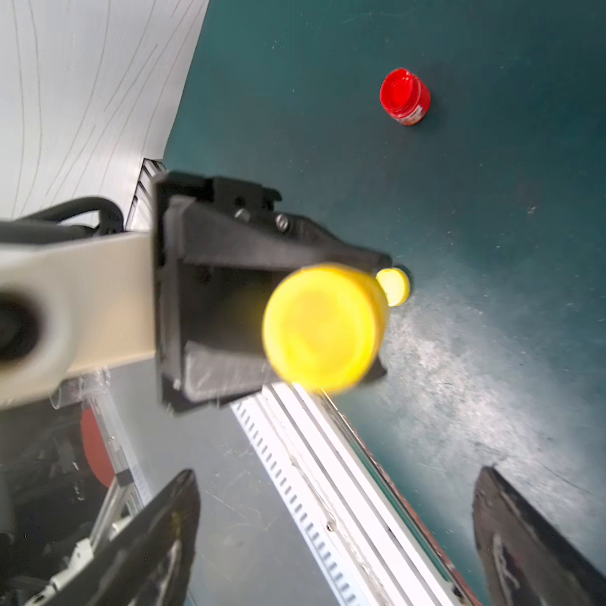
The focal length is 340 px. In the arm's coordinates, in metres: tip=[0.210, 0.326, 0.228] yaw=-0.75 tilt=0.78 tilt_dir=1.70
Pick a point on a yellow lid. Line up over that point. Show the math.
Yellow lid: pixel (325, 314)
Where the gripper would land: (500, 367)
Gap right in the image: about 0.002 m
Gap up in the image: about 0.046 m
Image right, in the arm's axes = (cos(yaw), sin(yaw)) = (cos(-0.75), sin(-0.75)) = (0.732, -0.682)
Image up, in the arm's axes = (-sin(yaw), cos(yaw)) = (0.682, 0.732)
Move = gap right * image right + gap up * image up = 0.002 * (0.732, -0.682) + 0.046 * (0.682, 0.732) = (0.033, 0.032) m
Goal = tip + move = (0.210, 0.326) + (0.033, 0.032) = (0.243, 0.358) m
Distance to move = sqrt(0.033^2 + 0.032^2) = 0.046 m
Lined up to begin with (within 0.02 m)? 0.046 >= 0.02, so no
